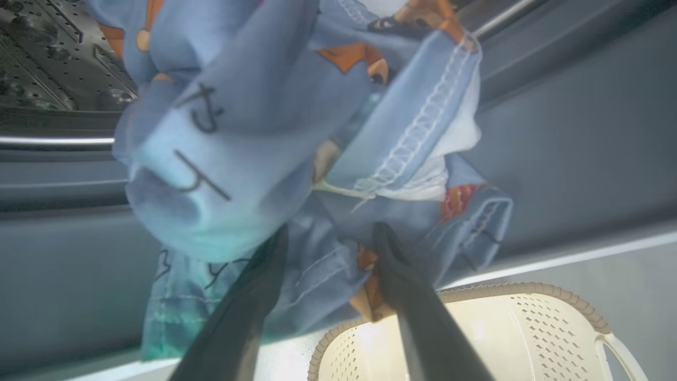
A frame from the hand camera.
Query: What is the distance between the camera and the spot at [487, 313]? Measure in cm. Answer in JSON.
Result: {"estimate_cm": 34.4}
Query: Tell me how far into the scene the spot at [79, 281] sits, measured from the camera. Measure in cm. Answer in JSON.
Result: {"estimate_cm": 8.7}
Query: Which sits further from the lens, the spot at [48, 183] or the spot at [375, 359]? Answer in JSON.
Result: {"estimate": "spot at [375, 359]"}
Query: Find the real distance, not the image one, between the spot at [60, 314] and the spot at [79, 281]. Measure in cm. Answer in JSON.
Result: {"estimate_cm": 1.1}
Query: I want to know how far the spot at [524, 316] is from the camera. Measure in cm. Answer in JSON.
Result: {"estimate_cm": 31.2}
